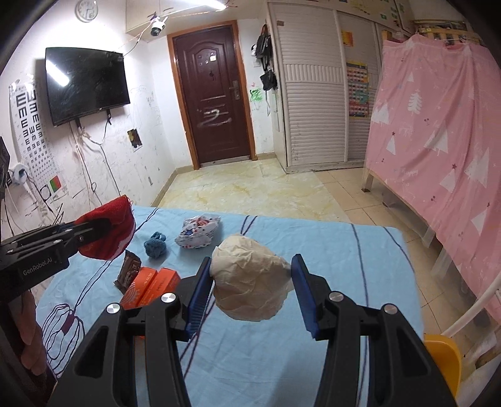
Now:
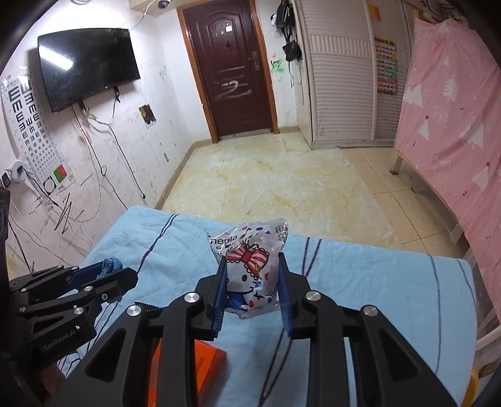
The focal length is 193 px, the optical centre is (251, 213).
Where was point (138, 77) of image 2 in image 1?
[128, 102]
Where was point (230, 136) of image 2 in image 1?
[211, 163]
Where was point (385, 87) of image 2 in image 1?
[357, 110]
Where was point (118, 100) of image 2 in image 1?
[109, 122]
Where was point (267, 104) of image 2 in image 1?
[245, 132]
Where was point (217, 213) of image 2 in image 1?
hidden
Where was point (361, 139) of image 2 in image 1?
[335, 161]
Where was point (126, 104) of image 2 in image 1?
[116, 127]
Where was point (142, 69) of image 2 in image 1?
[132, 94]
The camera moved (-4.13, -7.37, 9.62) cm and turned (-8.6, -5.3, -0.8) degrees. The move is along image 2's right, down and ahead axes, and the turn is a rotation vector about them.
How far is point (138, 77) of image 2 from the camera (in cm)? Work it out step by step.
Match in image 1: (128, 102)
Lens distortion: too large to triangulate
Estimated depth ≈ 109.6 cm
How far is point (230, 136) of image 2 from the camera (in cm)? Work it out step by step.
Match in image 1: (211, 163)
Lens distortion: small
With the camera's turn undone = (211, 163) rotated by (8.6, 5.3, 0.8) degrees = (229, 131)
Parallax in y = 131 - 136 = -5 px, too small to triangulate
Estimated depth ≈ 248.4 cm
